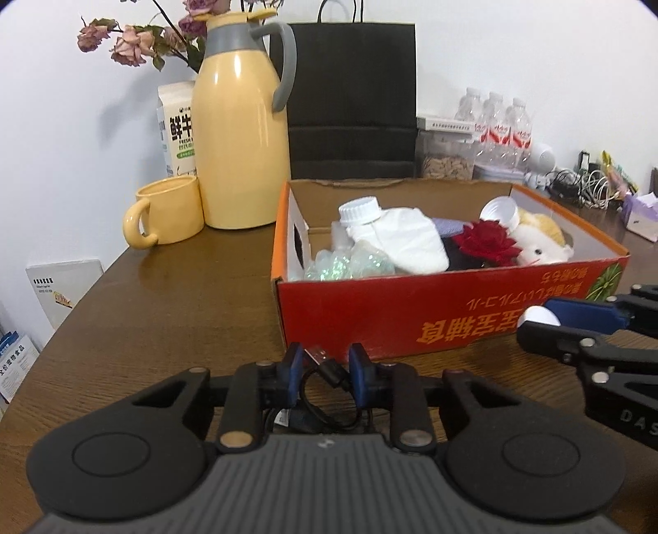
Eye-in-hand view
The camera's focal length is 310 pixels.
Is the spot at [214, 356] further back in the scene than the spot at [93, 259]?
Answer:
nope
Along the viewing direction, how far away is the spot at [554, 403]?
Answer:
155 millimetres
Okay, the spot at [199, 413] versus the spot at [478, 30]: which one's closer to the camera?
Answer:
the spot at [199, 413]
Camera distance of the spot at [473, 104]?
Answer:
537 millimetres
How long would a straight line from the spot at [473, 104] to the spot at [199, 413] be?
Answer:
710 millimetres
How far away from the viewer does the spot at [524, 210] sit?
Answer:
272 millimetres
need distance the spot at [554, 403] to the spot at [478, 30]
Answer:
731 millimetres
